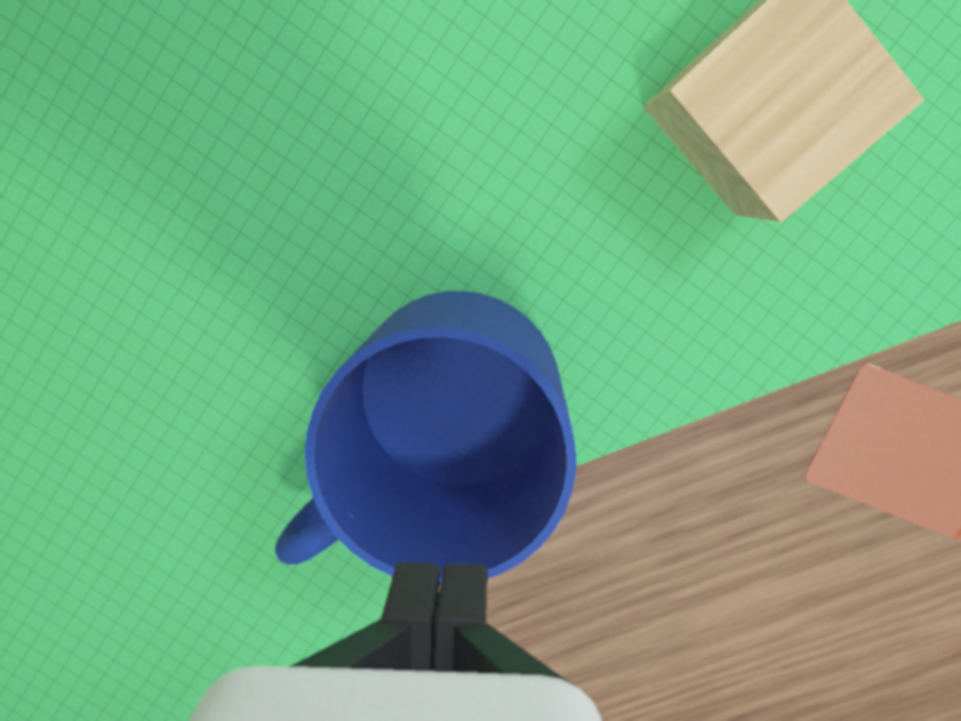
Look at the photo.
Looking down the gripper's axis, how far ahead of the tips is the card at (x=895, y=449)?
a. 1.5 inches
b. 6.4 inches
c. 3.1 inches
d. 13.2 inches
b
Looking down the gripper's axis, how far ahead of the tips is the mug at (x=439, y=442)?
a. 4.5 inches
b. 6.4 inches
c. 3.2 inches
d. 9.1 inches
b
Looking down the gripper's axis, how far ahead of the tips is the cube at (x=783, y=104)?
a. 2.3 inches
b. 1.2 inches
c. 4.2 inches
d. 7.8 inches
c
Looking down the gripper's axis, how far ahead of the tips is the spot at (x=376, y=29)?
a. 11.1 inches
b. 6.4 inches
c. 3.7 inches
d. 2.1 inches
b
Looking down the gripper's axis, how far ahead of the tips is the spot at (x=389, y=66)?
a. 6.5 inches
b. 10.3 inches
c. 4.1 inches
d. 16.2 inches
a
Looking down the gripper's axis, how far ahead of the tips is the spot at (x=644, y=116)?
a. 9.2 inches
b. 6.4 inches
b
